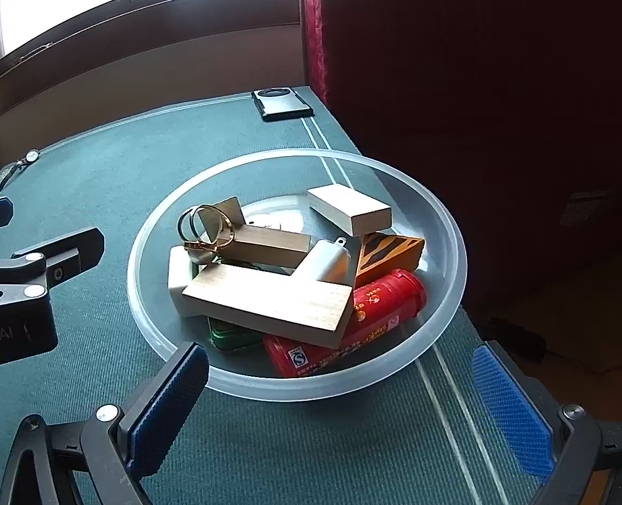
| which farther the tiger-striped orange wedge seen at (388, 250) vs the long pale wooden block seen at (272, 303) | tiger-striped orange wedge |
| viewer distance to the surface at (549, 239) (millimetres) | 866 |
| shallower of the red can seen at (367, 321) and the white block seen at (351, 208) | red can |
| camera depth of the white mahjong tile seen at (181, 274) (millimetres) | 188 |
